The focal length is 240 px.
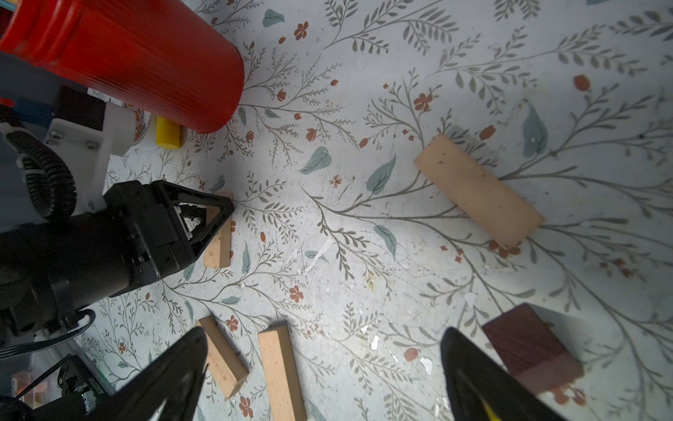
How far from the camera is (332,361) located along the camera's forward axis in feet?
0.642

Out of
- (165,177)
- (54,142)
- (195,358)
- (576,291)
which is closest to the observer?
(195,358)

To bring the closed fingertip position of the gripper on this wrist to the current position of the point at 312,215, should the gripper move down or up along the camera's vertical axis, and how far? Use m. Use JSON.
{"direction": "up", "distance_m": 0.042}

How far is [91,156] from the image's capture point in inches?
7.14

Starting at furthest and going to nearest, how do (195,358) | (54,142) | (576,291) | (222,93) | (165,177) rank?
(165,177) > (222,93) > (54,142) > (576,291) > (195,358)

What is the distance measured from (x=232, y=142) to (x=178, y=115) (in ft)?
0.185

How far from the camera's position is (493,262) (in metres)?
0.151

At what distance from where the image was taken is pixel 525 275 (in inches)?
5.62

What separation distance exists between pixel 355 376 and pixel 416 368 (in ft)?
0.159

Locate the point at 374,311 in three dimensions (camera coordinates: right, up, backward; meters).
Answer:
(0.039, -0.077, -0.182)

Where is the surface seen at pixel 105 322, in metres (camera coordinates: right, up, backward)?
(-0.346, -0.173, -0.374)

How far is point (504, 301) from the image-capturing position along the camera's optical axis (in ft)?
0.481

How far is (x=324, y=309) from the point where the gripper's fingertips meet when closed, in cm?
11.3

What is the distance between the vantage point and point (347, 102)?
205 millimetres

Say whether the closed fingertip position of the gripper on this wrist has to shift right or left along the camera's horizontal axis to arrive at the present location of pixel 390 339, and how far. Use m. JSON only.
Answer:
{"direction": "right", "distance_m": 0.050}

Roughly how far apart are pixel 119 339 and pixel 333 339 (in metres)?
0.361

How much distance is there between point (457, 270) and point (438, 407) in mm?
87

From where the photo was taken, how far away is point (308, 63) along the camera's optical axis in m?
0.227

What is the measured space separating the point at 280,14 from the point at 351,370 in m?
0.322

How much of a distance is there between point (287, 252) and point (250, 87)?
174 millimetres

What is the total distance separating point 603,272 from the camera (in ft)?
0.419

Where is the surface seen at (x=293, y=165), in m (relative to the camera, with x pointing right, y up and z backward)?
(-0.030, 0.036, -0.227)

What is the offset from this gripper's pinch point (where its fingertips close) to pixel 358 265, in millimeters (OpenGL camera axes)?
(29, 5, -96)

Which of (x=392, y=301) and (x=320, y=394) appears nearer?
(x=392, y=301)

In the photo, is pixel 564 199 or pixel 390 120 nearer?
pixel 564 199

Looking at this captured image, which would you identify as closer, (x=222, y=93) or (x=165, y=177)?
(x=222, y=93)

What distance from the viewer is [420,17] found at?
181 millimetres
